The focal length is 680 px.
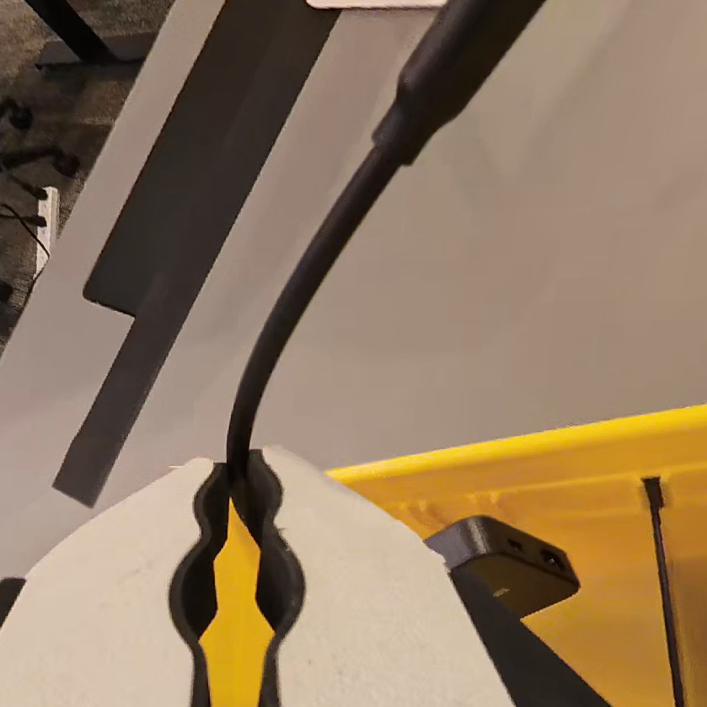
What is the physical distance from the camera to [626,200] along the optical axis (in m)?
0.34

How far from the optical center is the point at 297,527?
0.327 feet

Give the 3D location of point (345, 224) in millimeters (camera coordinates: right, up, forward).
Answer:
(-3, 17, 107)

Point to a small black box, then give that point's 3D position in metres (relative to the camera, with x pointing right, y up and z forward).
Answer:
(506, 570), at (0.043, -0.064, 0.195)

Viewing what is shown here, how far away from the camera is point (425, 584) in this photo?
0.09 metres

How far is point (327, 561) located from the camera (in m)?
0.09

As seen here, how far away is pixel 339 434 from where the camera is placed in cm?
35.4

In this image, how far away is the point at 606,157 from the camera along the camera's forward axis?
35.8 centimetres

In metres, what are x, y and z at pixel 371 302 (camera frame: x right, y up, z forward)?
(0.005, 0.020, 0.382)

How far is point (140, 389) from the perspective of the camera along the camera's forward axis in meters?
0.44

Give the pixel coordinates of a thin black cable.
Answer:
(306,267)

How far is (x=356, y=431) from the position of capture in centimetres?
35.0
